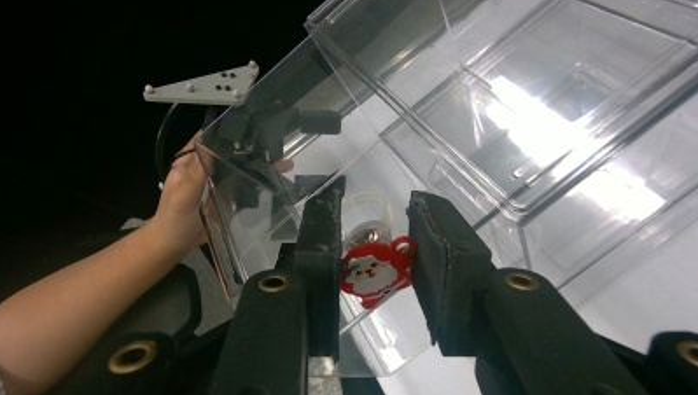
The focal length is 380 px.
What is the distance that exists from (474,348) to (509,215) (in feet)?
0.15

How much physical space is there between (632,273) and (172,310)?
38.9 cm

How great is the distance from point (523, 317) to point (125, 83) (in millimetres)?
1170

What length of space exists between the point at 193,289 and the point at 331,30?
292 millimetres

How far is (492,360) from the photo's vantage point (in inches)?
2.62

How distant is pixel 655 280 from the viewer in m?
0.27

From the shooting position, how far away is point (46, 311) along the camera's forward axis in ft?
1.13

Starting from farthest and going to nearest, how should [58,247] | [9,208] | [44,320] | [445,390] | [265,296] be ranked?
[58,247] → [9,208] → [44,320] → [445,390] → [265,296]

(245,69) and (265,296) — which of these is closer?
(265,296)

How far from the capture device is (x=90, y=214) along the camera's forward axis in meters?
1.25

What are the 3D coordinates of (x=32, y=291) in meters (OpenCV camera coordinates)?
(-0.307, 0.091, 0.358)

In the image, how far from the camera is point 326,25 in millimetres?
196

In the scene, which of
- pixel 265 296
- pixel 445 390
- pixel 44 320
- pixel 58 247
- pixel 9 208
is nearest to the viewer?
pixel 265 296

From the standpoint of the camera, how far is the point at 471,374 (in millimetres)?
288

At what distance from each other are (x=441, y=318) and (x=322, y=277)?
26 mm

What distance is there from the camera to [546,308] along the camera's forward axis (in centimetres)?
6.5

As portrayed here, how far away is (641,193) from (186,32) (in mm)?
1023

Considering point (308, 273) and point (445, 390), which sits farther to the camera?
point (445, 390)

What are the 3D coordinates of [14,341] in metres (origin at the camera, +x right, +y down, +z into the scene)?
(-0.302, 0.131, 0.334)

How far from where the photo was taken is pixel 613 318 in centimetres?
26.6

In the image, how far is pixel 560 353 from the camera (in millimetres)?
54

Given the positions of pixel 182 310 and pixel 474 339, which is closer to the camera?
pixel 474 339

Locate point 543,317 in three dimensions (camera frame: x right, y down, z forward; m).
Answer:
(0.032, 0.020, 0.062)
